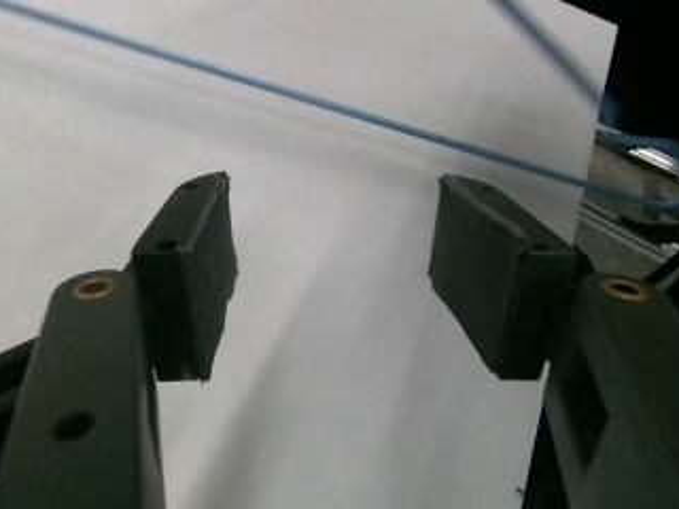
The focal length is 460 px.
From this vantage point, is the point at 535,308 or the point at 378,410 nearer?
the point at 535,308

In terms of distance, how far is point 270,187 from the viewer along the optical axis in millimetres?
210

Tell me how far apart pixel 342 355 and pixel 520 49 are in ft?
0.948

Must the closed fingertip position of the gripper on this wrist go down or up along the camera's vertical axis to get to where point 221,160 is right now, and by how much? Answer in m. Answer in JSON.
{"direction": "up", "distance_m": 0.039}

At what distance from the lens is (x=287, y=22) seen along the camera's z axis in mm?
287

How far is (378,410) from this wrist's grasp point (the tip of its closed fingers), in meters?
0.087

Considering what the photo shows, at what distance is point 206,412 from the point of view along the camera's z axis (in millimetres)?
150

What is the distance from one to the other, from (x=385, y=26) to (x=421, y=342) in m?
0.230

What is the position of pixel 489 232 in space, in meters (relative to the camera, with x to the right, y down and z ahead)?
(0.029, -0.004, 0.093)

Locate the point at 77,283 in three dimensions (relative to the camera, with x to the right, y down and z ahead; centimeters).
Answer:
(-4.4, 0.5, 7.5)

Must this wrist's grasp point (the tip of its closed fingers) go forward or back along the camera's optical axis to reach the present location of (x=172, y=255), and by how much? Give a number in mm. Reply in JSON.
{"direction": "back", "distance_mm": 30}

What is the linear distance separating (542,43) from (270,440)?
0.356 m

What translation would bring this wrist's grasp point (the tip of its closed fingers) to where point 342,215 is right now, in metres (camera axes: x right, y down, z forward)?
(0.004, -0.014, 0.106)

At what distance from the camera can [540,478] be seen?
0.560ft

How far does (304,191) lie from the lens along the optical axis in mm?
215

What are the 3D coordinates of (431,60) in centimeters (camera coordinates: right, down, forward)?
(6.0, -12.8, 30.8)

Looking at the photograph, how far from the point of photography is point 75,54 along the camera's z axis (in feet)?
0.731

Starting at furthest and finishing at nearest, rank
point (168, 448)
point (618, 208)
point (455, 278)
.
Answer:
1. point (618, 208)
2. point (168, 448)
3. point (455, 278)

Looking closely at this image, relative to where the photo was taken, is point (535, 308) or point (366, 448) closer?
point (535, 308)

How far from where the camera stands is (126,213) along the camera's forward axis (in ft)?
0.597

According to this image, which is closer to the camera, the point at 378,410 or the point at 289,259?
the point at 378,410

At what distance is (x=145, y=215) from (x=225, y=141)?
5.8 centimetres

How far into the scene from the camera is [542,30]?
374mm

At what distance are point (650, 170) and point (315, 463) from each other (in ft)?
5.622

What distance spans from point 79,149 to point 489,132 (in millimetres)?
222

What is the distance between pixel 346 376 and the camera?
17.1 cm

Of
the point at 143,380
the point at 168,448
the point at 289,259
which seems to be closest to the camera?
the point at 143,380
